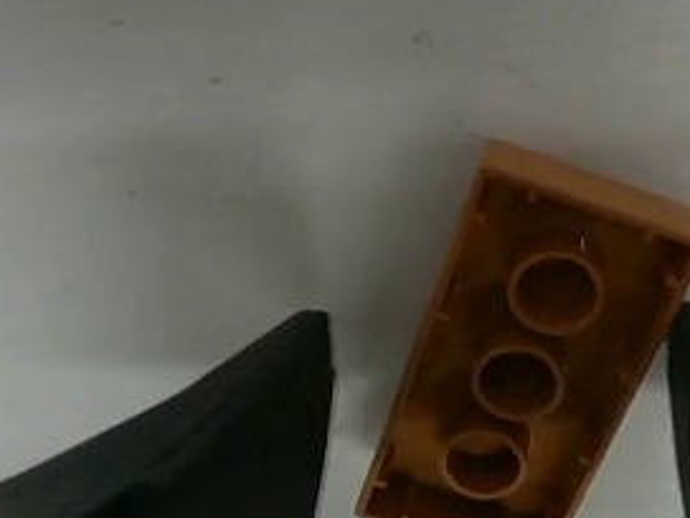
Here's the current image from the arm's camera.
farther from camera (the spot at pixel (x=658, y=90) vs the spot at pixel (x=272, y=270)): the spot at pixel (x=272, y=270)
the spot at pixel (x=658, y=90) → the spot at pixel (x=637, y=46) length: 0.7 centimetres
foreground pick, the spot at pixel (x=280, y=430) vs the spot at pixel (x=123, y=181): the spot at pixel (x=280, y=430)
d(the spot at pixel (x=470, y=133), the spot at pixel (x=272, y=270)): 3.8 centimetres
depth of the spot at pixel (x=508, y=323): 14.3 centimetres
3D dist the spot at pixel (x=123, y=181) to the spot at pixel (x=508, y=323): 6.0 centimetres
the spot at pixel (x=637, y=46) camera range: 12.4 centimetres
